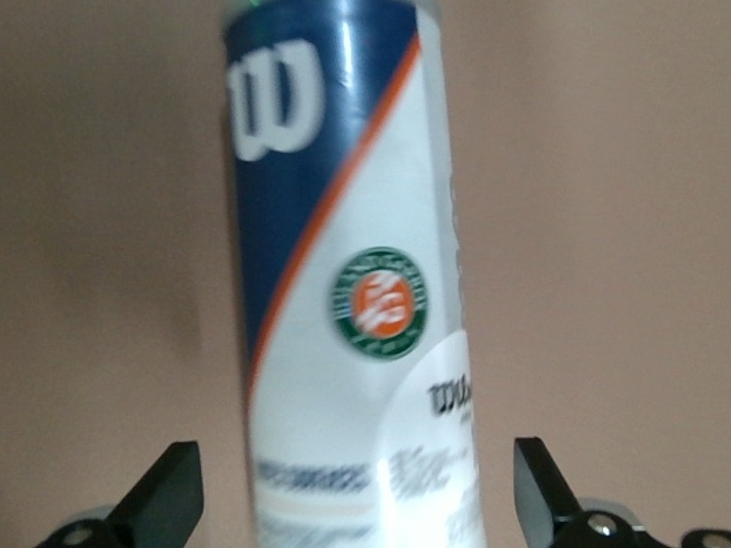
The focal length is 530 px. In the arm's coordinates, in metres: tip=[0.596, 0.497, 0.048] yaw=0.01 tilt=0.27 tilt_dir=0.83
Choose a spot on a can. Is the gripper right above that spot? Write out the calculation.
Can: pixel (365, 481)
Spot straight below the gripper: (359, 450)
Offset right in the image ≈ -0.001 m
Offset up in the image ≈ -0.002 m
Image right, in the arm's axes = (cos(yaw), sin(yaw)) = (cos(0.01), sin(0.01)) = (1.000, 0.010)
Image up, in the arm's axes = (-sin(yaw), cos(yaw)) = (-0.010, 1.000)
Move = offset right × image right + offset up × image up = -0.001 × (1.000, 0.010) + (-0.002) × (-0.010, 1.000) = (-0.001, -0.002) m
Target = tip + move = (0.596, 0.497) + (-0.001, -0.002) = (0.595, 0.495) m
Distance to move = √((-0.001)² + (-0.002)²) = 0.002 m
Lined up (within 0.02 m)? 0.002 < 0.02, so yes
